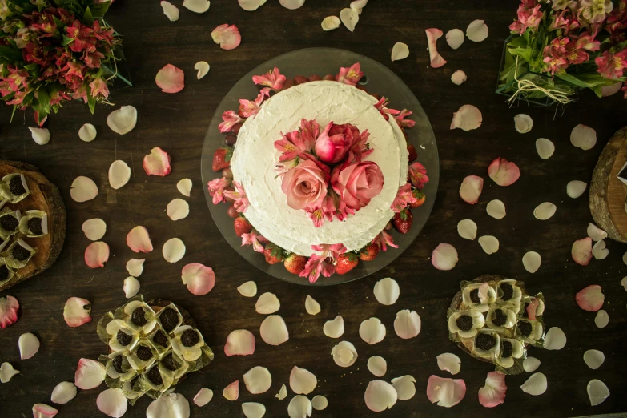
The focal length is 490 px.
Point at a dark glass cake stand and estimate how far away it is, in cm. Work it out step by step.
Location: (374, 85)
Edges: (251, 261), (385, 67)
Span in the image = sqrt((385 - 251)^2 + (261 - 67)^2) = 236 px
Physical span ≈ 33.8 cm
Distance = focal length * physical span / span in the image = 490 * 33.8 / 236 = 70.2 cm
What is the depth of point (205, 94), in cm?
75.1
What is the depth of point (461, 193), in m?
0.751
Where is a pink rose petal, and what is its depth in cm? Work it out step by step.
Location: (445, 391)
Edges: (427, 389), (465, 392)
Span in the image = sqrt((465 - 427)^2 + (392 - 389)^2) = 38 px
Physical span ≈ 5.9 cm
Distance = focal length * physical span / span in the image = 490 * 5.9 / 38 = 76.1 cm
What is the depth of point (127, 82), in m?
0.740
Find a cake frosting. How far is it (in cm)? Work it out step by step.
Location: (266, 161)
Edges: (258, 231), (373, 98)
Span in the image = sqrt((373 - 258)^2 + (231 - 98)^2) = 176 px
Physical span ≈ 19.7 cm
Distance = focal length * physical span / span in the image = 490 * 19.7 / 176 = 54.8 cm
